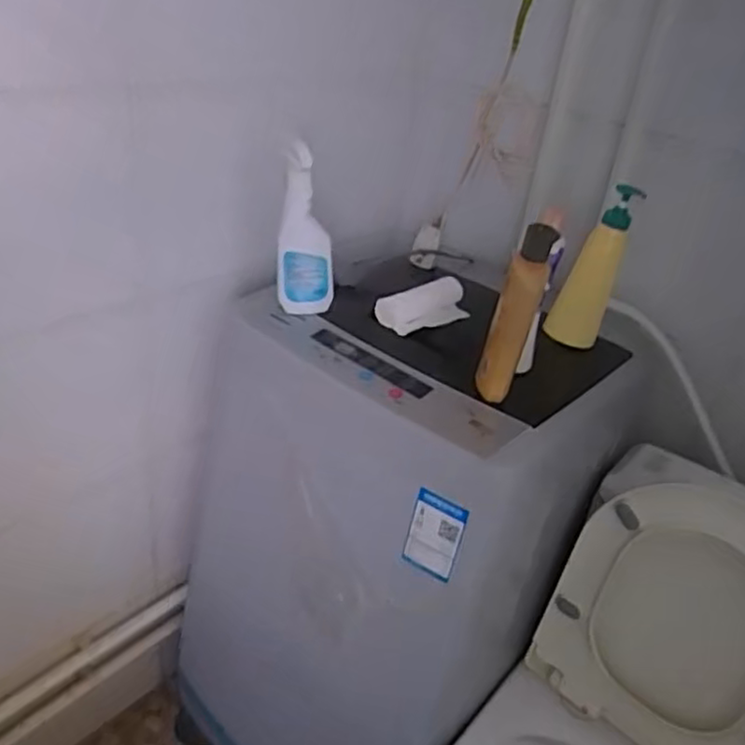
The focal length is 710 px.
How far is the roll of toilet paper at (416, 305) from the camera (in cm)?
101.0
